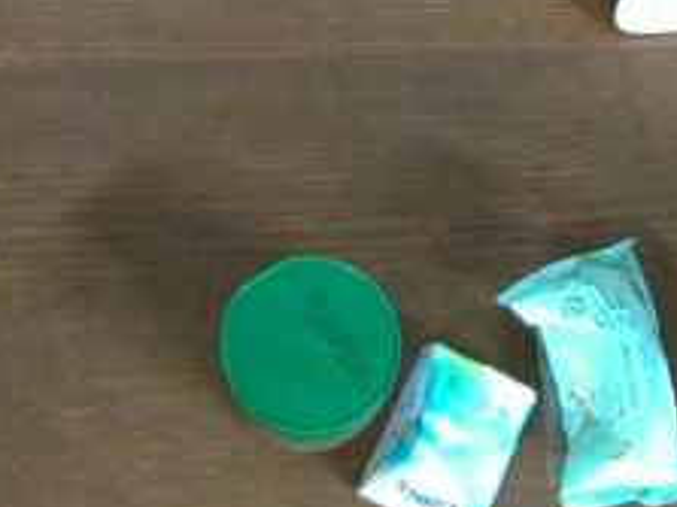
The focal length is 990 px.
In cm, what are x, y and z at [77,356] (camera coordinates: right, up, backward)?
(-11.0, -4.6, -44.6)

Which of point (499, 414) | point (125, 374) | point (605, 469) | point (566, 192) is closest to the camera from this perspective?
point (605, 469)

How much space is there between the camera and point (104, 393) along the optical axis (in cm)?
44.3

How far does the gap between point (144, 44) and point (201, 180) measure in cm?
7.0

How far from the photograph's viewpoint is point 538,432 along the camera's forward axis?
0.444 meters

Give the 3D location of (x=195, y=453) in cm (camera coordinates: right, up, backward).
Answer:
(-6.0, -8.8, -43.7)

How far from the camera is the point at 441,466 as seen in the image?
1.328 ft

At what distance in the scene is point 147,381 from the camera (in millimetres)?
444

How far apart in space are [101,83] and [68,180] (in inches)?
1.90

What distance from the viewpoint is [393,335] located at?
1.209ft

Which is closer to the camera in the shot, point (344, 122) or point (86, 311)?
point (86, 311)

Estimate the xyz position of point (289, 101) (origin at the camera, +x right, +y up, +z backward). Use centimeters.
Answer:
(-2.0, 7.0, -48.3)

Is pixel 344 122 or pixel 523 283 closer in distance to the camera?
pixel 523 283

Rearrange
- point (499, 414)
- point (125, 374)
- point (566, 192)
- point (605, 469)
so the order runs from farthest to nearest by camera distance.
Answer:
point (566, 192) > point (125, 374) > point (499, 414) > point (605, 469)

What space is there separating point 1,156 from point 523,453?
0.267 m

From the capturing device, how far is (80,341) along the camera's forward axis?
44.9 centimetres

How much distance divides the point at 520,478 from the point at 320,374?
12.9 cm

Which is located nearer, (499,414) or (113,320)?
(499,414)

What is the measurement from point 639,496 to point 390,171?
190 mm

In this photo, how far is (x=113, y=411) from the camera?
0.441 m

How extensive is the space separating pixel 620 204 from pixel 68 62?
26.4 cm

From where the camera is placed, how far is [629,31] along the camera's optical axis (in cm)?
49.6

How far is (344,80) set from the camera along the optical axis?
487 millimetres
